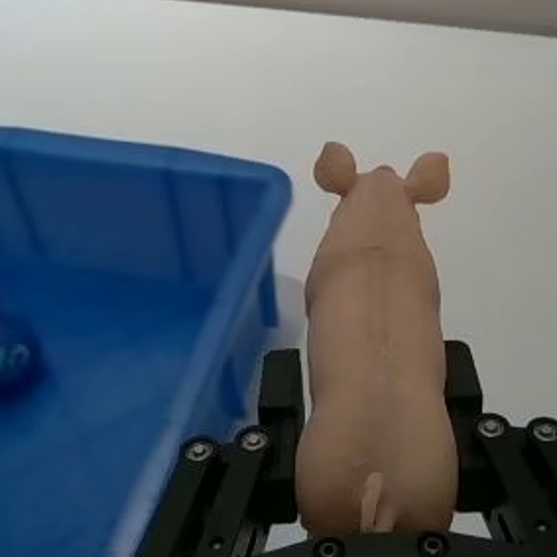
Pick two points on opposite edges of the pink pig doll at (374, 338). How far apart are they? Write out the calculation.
Real size: about 2.6 cm
Opposite edges: (308, 338), (441, 338)
Size in the image = 441 - 308 = 133 px
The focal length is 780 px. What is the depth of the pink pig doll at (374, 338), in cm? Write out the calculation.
Depth = focal length * real size / size in the image = 780 * 2.6 / 133 = 15.2 cm
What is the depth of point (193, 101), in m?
0.474
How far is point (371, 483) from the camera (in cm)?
13.0
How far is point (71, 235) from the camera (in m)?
0.348
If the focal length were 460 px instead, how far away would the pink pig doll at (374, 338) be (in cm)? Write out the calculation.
Depth = focal length * real size / size in the image = 460 * 2.6 / 133 = 9.0 cm
